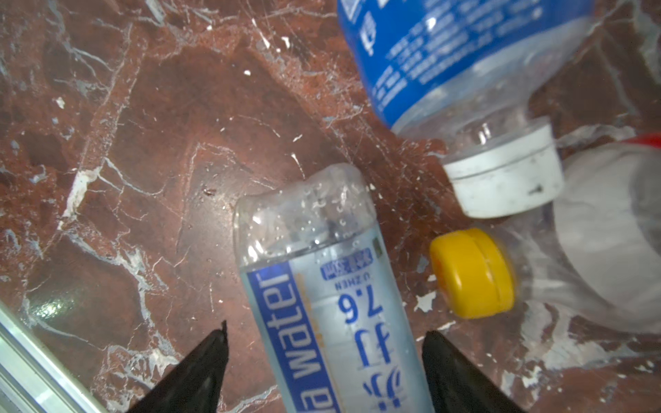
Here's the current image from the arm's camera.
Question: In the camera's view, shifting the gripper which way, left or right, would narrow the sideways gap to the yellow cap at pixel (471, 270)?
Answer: right

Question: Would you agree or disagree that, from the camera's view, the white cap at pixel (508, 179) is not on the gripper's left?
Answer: agree

